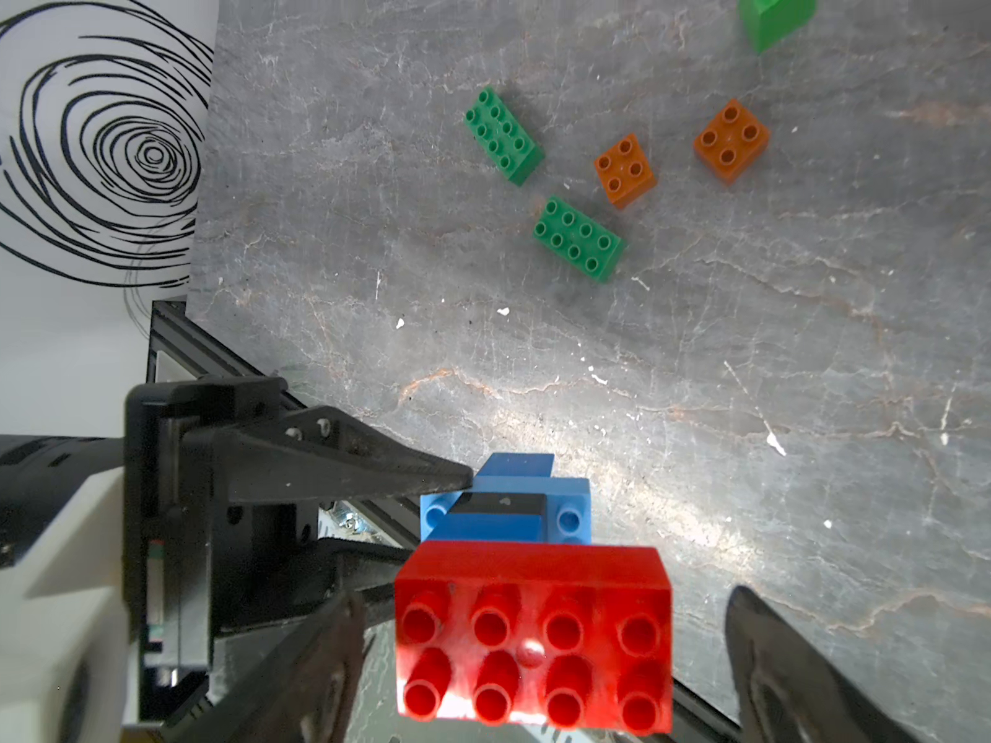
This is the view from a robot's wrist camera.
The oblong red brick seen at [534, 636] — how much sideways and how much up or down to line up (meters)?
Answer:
left: 0.003 / down: 0.005
